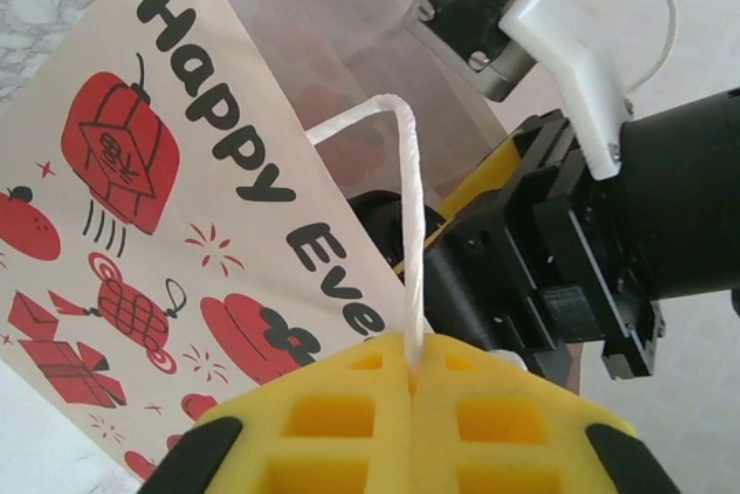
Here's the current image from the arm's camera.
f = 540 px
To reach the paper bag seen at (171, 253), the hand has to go left.
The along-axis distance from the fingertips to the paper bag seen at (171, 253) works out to 8.9 cm.
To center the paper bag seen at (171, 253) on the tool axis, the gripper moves 8.9 cm left and 4.1 cm down.
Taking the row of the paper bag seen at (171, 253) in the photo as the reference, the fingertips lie below it.
